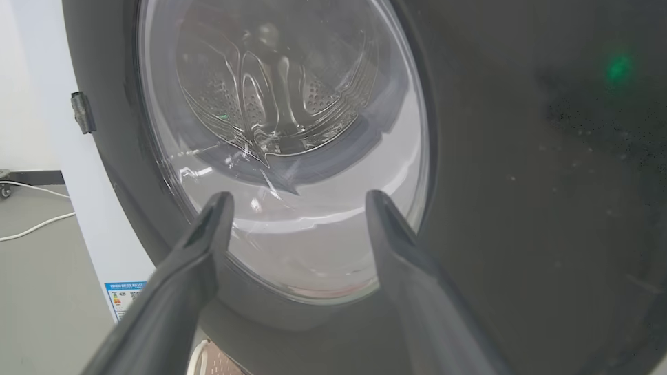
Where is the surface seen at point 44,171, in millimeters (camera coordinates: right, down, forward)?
(-909, -49, 962)

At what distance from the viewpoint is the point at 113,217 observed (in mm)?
459

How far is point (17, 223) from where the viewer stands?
824 millimetres

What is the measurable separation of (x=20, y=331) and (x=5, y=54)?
710 millimetres

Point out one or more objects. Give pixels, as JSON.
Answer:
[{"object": "glass bowl", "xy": [279, 114]}]

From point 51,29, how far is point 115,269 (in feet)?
1.175

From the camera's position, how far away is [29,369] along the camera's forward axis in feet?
1.716

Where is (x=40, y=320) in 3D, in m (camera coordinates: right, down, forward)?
(-0.580, 0.265, 0.604)

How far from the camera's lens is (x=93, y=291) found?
677 millimetres

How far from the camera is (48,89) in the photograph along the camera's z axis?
1.169ft

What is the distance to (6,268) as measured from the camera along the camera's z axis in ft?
2.293

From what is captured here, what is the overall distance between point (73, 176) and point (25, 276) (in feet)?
1.616

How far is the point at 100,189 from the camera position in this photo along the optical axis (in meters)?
0.433

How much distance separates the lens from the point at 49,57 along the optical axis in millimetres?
340

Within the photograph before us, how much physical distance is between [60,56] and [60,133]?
0.098 meters
